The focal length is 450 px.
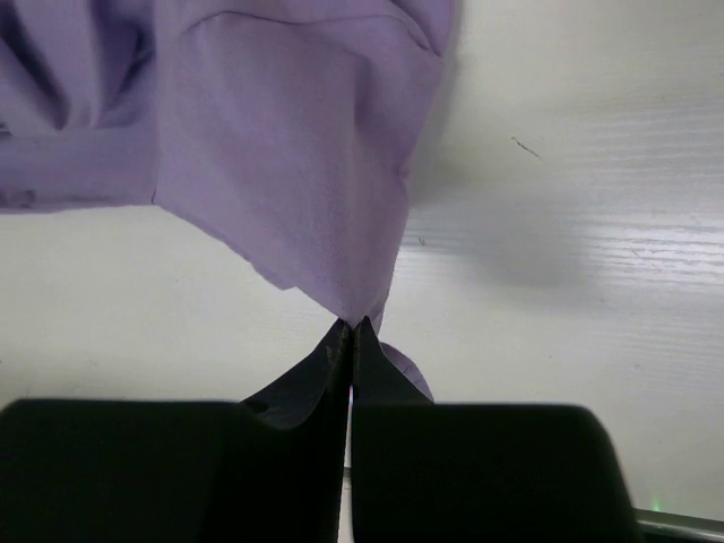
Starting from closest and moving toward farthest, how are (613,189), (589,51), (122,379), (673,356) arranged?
(589,51)
(613,189)
(673,356)
(122,379)

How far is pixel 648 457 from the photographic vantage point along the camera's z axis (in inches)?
10.84

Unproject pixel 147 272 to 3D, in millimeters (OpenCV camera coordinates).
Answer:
(-157, 3, 308)

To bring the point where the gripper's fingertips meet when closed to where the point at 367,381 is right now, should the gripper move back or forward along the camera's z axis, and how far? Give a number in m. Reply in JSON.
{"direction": "back", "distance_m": 0.059}

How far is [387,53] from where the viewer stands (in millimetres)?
194

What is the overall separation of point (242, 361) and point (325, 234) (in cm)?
18.3

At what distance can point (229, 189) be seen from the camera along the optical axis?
8.48 inches

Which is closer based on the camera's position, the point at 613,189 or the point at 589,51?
the point at 589,51

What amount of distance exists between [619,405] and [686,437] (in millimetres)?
44

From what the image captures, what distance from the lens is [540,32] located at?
18.9 cm

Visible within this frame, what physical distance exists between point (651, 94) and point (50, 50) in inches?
11.41

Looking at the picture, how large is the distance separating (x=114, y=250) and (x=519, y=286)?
269 mm

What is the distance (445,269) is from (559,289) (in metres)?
0.062

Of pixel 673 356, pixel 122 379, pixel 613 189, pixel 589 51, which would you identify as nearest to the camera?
pixel 589 51

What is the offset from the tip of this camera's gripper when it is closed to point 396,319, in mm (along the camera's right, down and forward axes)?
(21, 13, 125)

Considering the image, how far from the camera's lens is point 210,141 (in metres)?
0.209

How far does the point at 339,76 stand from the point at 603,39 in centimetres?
11.3

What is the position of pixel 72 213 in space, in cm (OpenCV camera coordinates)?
(-20.5, -3.8, 30.0)

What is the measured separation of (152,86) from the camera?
0.229 meters

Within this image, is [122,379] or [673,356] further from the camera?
[122,379]

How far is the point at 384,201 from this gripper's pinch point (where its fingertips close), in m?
0.075

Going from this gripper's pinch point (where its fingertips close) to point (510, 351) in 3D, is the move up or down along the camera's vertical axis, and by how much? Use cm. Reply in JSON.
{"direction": "down", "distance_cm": 3.0}

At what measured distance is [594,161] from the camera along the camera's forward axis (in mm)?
207

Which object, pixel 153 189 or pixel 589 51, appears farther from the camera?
pixel 153 189

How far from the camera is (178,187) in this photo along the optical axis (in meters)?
0.247

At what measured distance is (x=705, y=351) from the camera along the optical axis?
23.6 cm

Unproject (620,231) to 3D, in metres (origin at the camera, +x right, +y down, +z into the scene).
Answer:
(0.123, -0.018, 0.219)
